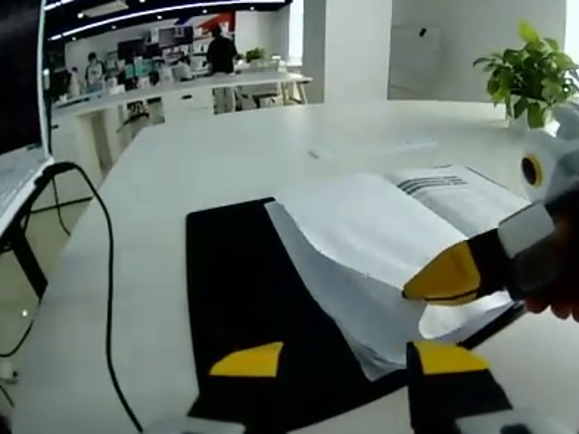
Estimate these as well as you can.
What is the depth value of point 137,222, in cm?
I'd estimate 41.5 centimeters.
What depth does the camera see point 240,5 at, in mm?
Somewhere near 5657 millimeters.
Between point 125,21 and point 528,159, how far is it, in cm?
Roughly 736.0 centimeters.
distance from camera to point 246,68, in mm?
Depth: 4205 millimeters.
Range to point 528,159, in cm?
Its depth is about 17.6 centimeters.
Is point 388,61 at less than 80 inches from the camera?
No.
